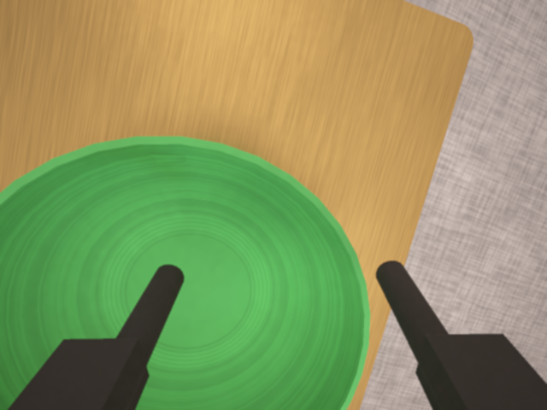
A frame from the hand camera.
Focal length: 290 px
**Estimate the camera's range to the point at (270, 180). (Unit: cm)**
Roughly 13.2cm

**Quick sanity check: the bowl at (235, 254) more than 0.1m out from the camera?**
Yes

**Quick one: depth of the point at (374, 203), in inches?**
Roughly 7.5in

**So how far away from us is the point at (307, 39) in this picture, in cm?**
Roughly 16.8cm

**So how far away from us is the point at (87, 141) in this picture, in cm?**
Roughly 15.8cm

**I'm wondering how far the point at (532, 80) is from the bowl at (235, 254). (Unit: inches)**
Roughly 8.9in

